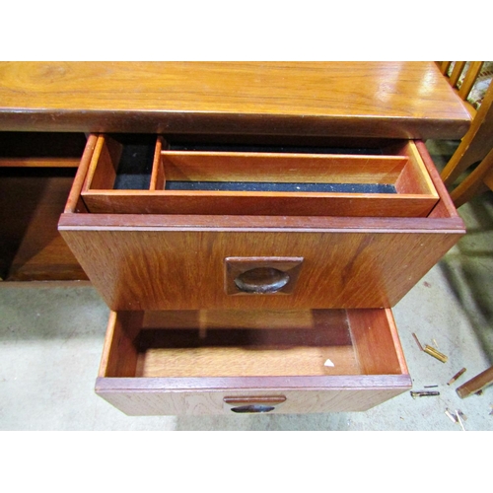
What would the recessed wooden drawer handle at (254, 403) measure tip to tip?
About 0.074 m
What is the longest dimension of the open drawer at (254, 251)?
About 0.420 m
Figure out the length of the lower open drawer at (252, 360).
About 0.460 m
Can u tell how long the wooden tray insert at (256, 180) is
About 0.439 m
